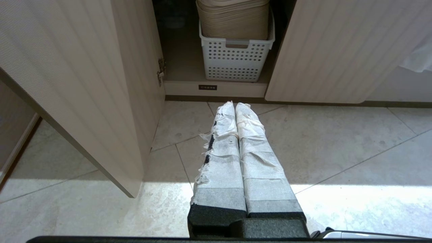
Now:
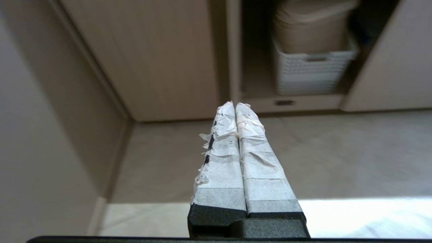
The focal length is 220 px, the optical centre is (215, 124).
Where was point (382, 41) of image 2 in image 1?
[288, 32]
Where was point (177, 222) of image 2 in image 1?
[79, 198]
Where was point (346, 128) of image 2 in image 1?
[268, 118]
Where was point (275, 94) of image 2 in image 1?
[203, 79]
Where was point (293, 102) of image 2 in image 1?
[218, 88]
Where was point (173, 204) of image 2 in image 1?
[79, 181]
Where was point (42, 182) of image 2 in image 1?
out of view
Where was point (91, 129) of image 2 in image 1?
out of view
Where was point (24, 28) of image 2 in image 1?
out of view
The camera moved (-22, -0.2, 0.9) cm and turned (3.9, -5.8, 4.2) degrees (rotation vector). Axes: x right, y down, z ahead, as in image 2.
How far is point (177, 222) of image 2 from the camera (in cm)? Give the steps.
In image 1: (79, 198)
Lens distortion: small
Corrected for the turn = (79, 198) rotated by (-3.9, 5.8, -4.2) degrees = (111, 219)
Disparity in x = 111 − 177 = -66 px
Pixels from centre = 111 − 215 = -104 px
Depth = (focal length × move right − pixels from centre × move ahead) / disparity = (220 × (-22) − (-104) × 0.9) / (-66) = (-4840 − (-93.6)) / (-66) = -4746.4 / (-66) = 71.9 cm
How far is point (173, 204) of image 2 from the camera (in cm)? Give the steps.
In image 1: (79, 181)
Lens distortion: small
Corrected for the turn = (79, 181) rotated by (-3.9, 5.8, -4.2) degrees = (110, 202)
Disparity in x = 110 − 173 = -63 px
Pixels from centre = 110 − 215 = -105 px
Depth = (focal length × move right − pixels from centre × move ahead) / disparity = (220 × (-22) − (-105) × 0.9) / (-63) = (-4840 − (-94.5)) / (-63) = -4745.5 / (-63) = 75.3 cm
